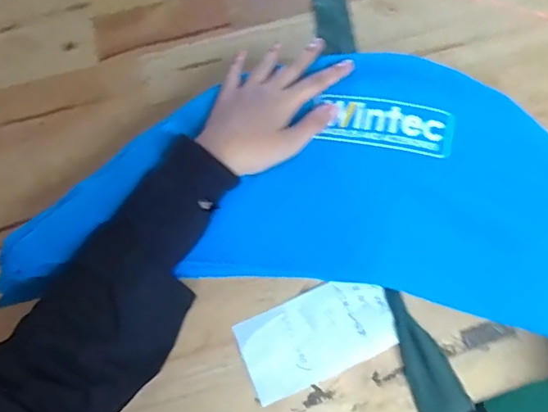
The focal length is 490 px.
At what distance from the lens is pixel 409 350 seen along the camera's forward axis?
423mm

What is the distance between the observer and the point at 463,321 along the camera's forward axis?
0.433m

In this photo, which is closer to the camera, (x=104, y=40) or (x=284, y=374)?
(x=284, y=374)

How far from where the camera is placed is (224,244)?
1.424 ft

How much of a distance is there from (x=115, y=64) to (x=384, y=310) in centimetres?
42.4

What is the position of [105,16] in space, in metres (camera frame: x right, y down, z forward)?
(-0.215, -0.244, 0.654)

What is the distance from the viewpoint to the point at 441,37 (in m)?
0.582

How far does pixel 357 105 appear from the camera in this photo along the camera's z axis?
454mm

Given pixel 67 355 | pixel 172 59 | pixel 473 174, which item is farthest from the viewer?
pixel 172 59

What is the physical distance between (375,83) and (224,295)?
0.247m

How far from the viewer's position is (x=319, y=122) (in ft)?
1.458

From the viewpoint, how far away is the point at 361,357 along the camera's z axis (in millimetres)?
426

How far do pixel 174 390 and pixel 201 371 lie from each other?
27 millimetres

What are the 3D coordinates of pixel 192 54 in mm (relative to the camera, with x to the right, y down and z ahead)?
(-95, -181, 597)

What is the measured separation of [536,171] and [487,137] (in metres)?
0.052

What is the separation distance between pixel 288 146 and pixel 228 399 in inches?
8.97

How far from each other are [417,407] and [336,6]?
478 mm

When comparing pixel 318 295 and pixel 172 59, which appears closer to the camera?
pixel 318 295

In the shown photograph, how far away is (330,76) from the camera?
46.6cm

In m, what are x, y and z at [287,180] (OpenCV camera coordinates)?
(0.014, -0.023, 0.437)

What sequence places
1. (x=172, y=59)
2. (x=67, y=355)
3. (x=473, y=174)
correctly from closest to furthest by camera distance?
(x=67, y=355), (x=473, y=174), (x=172, y=59)

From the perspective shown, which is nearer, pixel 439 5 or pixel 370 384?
pixel 370 384

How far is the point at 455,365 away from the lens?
0.415 meters
